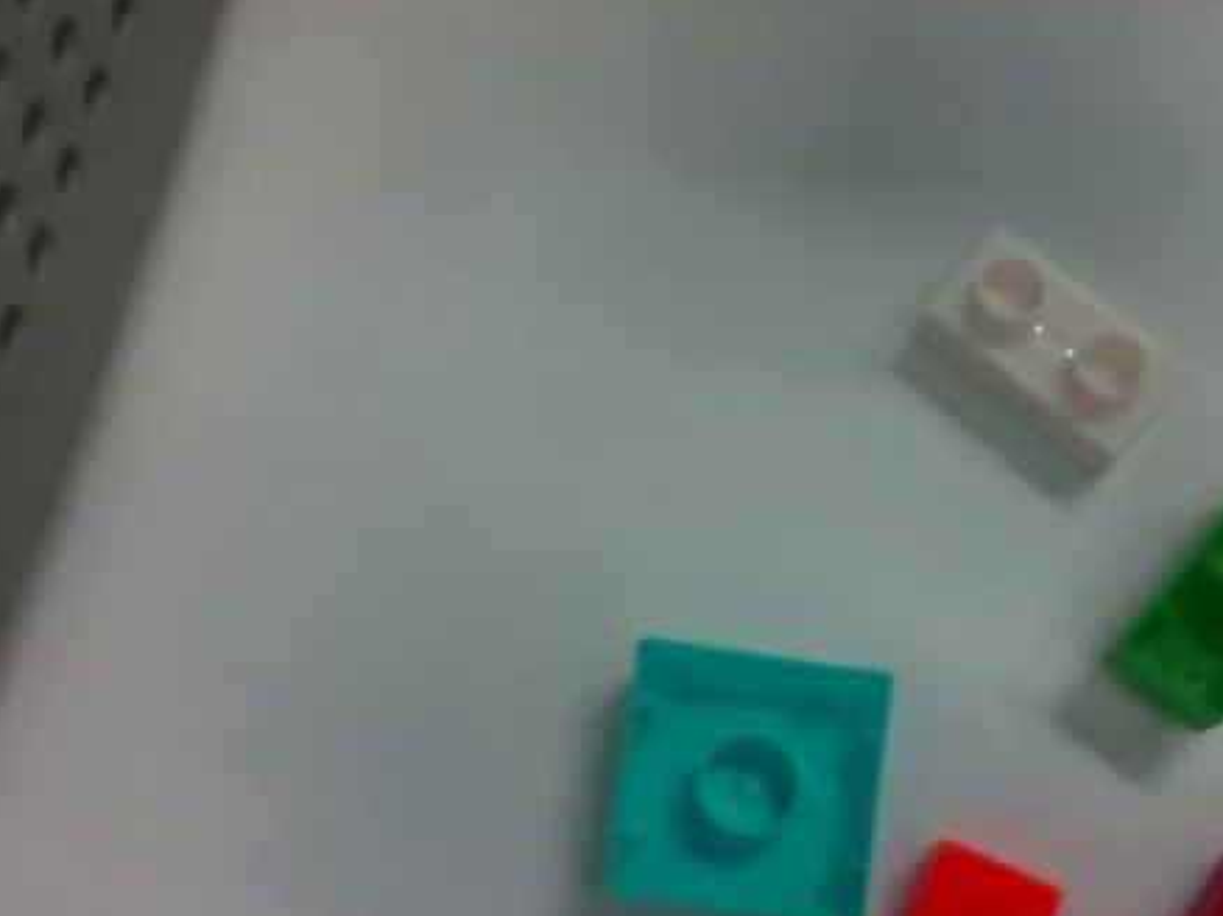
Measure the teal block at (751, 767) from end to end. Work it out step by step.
Physical size ≈ 3.1 cm
Edge pixels: (731, 912), (767, 658)
Apparent size = √((767 − 731)² + (912 − 658)²) = 257 px
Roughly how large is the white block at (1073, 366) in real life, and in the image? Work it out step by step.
Physical size ≈ 3.1 cm
Edge pixels: (959, 274), (1145, 425)
Apparent size = √((1145 − 959)² + (425 − 274)²) = 240 px
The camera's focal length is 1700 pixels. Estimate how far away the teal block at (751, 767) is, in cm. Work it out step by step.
Depth = focal length × physical size / apparent size = 1700 × 3.1 / 257 = 20.5 cm
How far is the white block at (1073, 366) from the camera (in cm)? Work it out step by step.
Depth = focal length × physical size / apparent size = 1700 × 3.1 / 240 = 22.0 cm
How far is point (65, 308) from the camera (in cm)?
20.3
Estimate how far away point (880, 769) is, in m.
0.20
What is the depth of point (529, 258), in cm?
23.3
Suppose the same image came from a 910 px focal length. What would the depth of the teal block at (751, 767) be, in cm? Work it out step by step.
Depth = focal length × physical size / apparent size = 910 × 3.1 / 257 = 11.0 cm
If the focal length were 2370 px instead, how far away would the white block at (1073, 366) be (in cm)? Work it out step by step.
Depth = focal length × physical size / apparent size = 2370 × 3.1 / 240 = 30.6 cm
